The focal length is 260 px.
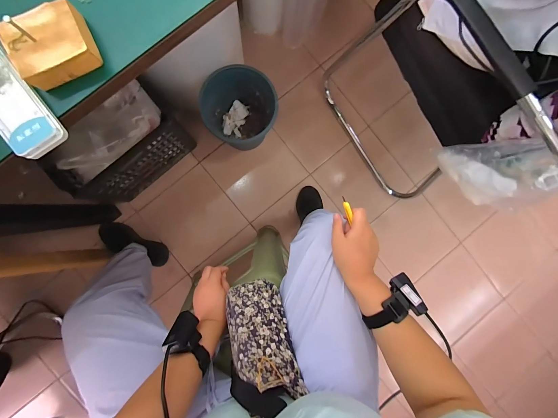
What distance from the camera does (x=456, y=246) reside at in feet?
3.454

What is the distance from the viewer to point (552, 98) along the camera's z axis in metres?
0.477

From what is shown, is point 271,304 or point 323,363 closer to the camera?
point 323,363

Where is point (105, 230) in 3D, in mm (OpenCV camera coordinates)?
(-690, 87, 1039)

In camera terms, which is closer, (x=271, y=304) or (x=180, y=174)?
(x=271, y=304)

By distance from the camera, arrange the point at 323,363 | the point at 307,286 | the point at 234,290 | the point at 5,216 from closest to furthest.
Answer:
the point at 323,363 < the point at 307,286 < the point at 234,290 < the point at 5,216

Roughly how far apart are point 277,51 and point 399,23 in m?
0.528

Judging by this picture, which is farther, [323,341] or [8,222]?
[8,222]

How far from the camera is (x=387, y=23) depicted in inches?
23.00

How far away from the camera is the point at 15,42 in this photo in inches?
11.89

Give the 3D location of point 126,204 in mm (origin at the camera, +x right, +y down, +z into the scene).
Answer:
(-602, -17, 1034)

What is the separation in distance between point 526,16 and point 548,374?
1.321 m

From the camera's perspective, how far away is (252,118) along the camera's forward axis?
1.030m

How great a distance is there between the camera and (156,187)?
1.042 meters

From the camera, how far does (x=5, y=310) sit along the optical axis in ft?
3.722

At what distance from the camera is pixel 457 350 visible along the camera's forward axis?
1082 millimetres

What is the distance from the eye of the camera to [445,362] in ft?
1.262

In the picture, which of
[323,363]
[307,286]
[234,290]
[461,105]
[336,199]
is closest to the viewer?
[323,363]

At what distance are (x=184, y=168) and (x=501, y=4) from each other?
975 millimetres

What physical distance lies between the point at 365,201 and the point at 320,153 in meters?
0.259

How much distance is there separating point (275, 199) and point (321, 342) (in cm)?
66.9

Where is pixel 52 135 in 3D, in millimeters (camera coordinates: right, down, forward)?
(-282, -92, 325)

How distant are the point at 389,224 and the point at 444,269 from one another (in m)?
0.285
